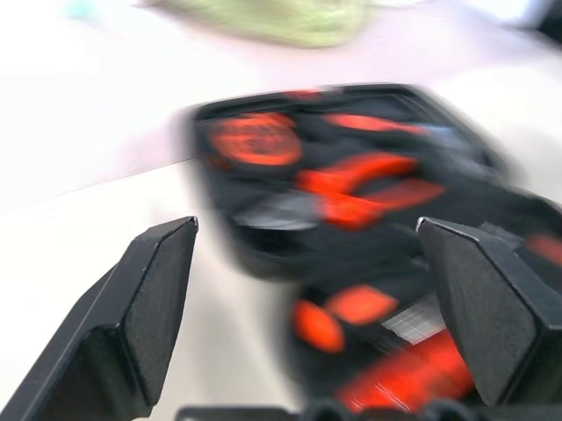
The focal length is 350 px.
Operator: Which of the two, point (270, 303) or point (109, 311), is further from the camera?
[A] point (109, 311)
[B] point (270, 303)
Robot: [B] point (270, 303)
Operator: How far off is point (190, 246) from whoever took this picture?
[A] 99 millimetres
[B] 17 millimetres
[C] 56 millimetres
[D] 31 millimetres
Robot: [A] 99 millimetres
Operator: how far away is point (190, 246) from point (531, 240)
[A] 214 millimetres
[B] 106 millimetres
Robot: [A] 214 millimetres
